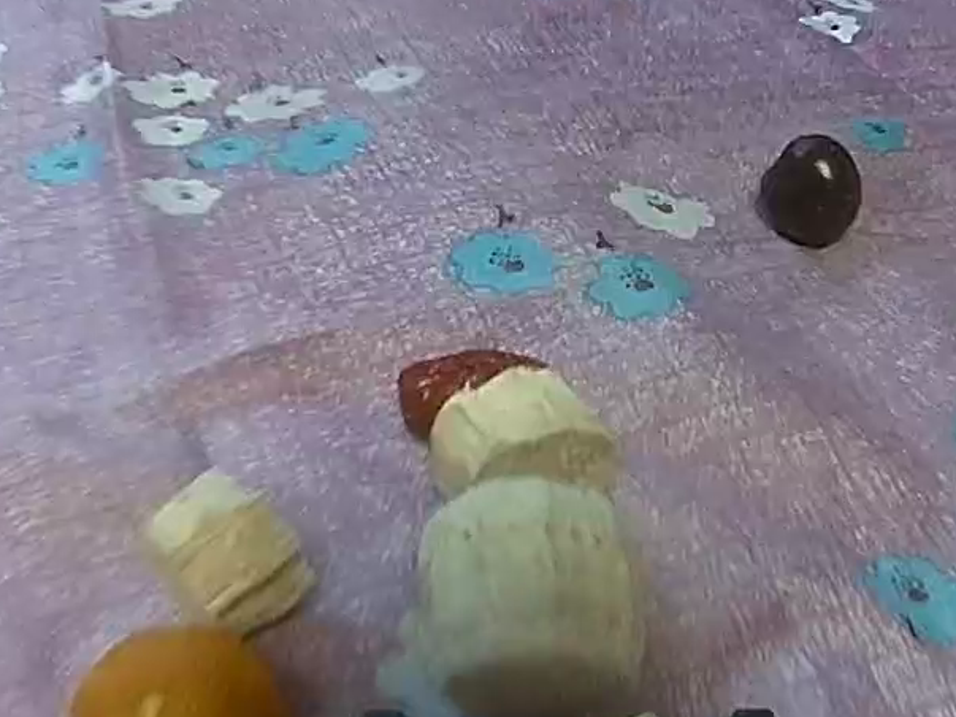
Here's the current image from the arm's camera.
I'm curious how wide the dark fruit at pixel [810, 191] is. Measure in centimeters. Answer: The dark fruit at pixel [810, 191]: about 2.5 centimeters.
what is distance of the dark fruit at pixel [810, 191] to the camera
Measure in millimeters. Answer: Close to 224 millimeters.
